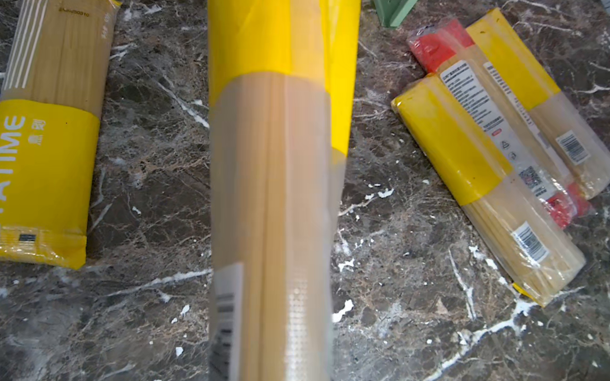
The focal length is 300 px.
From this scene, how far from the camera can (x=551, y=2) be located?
0.595m

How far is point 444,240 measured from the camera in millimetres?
365

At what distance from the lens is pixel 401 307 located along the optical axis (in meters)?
0.323

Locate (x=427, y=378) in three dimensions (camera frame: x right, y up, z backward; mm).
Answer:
(116, -171, -309)

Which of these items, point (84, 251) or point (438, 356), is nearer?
point (84, 251)

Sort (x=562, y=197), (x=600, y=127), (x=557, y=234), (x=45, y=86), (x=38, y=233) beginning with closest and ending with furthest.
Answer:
(x=38, y=233), (x=45, y=86), (x=557, y=234), (x=562, y=197), (x=600, y=127)

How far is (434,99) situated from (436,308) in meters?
0.225

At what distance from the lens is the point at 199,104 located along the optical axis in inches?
12.62

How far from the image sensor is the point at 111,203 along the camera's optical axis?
0.860 ft

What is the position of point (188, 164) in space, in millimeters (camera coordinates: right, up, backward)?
(-119, 25, -296)

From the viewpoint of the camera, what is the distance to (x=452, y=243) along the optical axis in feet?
1.205

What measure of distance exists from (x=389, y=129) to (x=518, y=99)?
19.2cm

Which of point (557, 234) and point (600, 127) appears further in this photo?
point (600, 127)

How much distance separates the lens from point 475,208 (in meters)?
0.367

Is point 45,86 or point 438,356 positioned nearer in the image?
point 45,86

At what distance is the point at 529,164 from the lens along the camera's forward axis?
1.333 ft

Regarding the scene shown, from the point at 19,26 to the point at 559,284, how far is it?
0.595 metres

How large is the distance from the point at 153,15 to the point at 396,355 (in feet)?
1.412

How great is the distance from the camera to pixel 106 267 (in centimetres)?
24.6

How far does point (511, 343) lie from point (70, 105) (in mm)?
495

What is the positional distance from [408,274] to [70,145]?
0.347m

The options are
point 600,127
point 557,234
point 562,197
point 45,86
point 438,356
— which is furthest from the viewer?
point 600,127

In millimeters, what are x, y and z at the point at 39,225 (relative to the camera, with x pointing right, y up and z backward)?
(-207, -25, -214)
